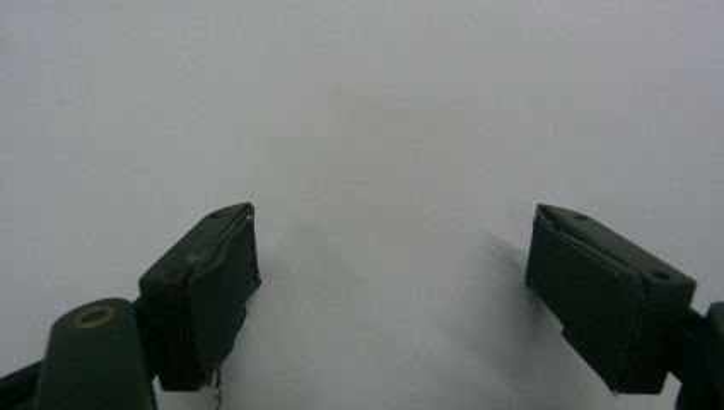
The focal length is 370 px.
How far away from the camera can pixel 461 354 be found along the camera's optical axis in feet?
0.313

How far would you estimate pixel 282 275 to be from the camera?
0.104 meters

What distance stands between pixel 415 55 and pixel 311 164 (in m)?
0.068

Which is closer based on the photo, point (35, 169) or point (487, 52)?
point (35, 169)

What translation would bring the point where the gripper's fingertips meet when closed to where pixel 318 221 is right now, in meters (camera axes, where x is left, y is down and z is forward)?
(0.022, -0.001, 0.001)

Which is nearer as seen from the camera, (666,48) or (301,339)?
(301,339)

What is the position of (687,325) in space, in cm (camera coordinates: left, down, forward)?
(-5.3, 2.0, 6.0)

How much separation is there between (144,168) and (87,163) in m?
0.019

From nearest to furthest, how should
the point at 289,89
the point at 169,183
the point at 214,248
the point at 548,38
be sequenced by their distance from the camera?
1. the point at 214,248
2. the point at 169,183
3. the point at 289,89
4. the point at 548,38

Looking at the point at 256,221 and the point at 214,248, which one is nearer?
the point at 214,248

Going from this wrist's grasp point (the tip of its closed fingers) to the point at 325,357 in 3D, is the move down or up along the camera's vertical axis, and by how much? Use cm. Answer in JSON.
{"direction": "down", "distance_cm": 3.2}

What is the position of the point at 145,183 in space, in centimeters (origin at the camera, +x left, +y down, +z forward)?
(6.9, -0.7, 11.9)

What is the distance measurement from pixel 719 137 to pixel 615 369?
4.91 inches

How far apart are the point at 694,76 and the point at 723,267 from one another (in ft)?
0.284

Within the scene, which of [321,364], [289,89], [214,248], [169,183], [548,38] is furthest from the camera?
[548,38]

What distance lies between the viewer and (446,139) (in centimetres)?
13.0

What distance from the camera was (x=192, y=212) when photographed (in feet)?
0.374

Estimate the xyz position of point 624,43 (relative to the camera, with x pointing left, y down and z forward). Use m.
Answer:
(-0.115, -0.070, 0.161)

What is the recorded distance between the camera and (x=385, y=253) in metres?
0.108

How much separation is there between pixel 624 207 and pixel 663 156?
0.031m

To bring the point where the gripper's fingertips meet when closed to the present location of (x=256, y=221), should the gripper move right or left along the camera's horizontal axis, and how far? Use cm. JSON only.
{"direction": "left", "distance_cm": 4.0}

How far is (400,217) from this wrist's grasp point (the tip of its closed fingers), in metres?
0.004

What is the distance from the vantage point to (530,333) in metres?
0.098

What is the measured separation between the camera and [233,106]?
0.135 metres

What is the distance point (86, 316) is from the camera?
56mm

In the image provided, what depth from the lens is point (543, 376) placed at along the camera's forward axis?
0.307ft

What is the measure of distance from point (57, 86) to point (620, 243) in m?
0.185
